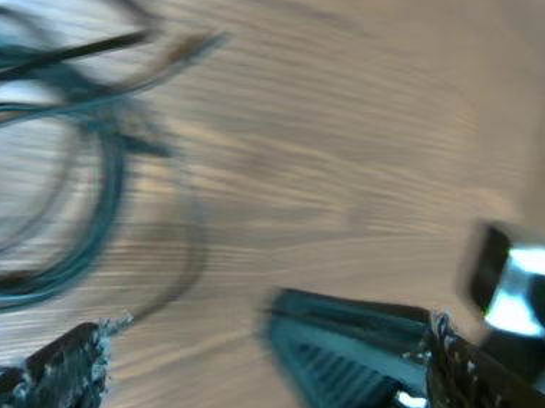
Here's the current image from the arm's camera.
How far does the camera sit from the surface at column 124, row 234?
Roughly 30 centimeters
Ranking the surface at column 456, row 285 and the surface at column 98, row 22 by distance from the camera, which comes out farther?
The surface at column 456, row 285
So how much further back is the surface at column 470, row 249 than the surface at column 501, row 266, then?
Roughly 51 centimeters
Is the distance from the camera to the surface at column 538, row 157 smaller than the distance from the camera to the surface at column 488, row 253? (yes/no)
No
How distant is the surface at column 456, row 285 from the surface at column 538, row 157?
Roughly 32 centimeters
